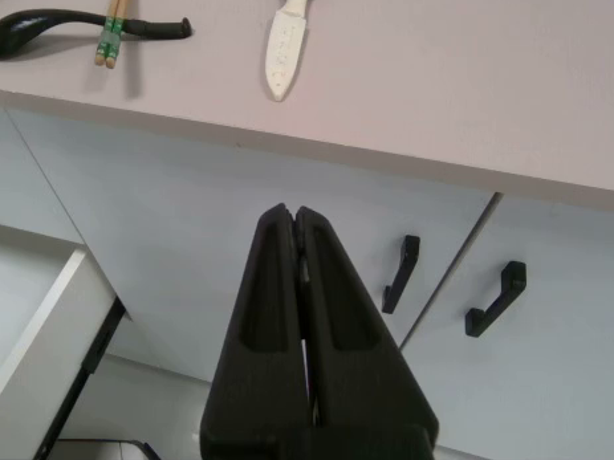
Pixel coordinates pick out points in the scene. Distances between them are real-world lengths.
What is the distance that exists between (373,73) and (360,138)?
0.259 ft

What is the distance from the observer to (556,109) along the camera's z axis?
33.9 cm

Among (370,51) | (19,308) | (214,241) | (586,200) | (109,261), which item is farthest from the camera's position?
(19,308)

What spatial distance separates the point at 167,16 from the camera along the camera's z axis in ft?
1.272

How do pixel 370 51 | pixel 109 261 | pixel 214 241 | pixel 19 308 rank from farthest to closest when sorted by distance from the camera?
pixel 19 308, pixel 109 261, pixel 214 241, pixel 370 51

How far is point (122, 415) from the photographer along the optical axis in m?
0.890

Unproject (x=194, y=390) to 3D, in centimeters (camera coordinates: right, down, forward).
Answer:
(-24.8, 35.5, 93.4)

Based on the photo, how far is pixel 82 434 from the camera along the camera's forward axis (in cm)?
86.6

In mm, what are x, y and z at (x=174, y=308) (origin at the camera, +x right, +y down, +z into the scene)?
(-189, 113, 604)

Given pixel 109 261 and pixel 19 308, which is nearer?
pixel 109 261

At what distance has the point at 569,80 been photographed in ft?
1.190

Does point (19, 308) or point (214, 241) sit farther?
point (19, 308)

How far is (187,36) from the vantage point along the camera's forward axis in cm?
36.3

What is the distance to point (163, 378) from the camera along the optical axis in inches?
37.10

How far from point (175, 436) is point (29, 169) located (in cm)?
68.0

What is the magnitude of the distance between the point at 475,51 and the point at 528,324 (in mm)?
266

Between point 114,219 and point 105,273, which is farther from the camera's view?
point 105,273

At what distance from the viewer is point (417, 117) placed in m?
0.317

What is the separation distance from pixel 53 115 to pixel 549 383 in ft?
1.979

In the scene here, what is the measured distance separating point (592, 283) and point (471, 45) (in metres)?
0.220

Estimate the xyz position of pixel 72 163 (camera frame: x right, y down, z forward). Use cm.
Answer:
(-21.8, -6.2, 38.5)

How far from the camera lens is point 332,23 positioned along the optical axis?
389 millimetres
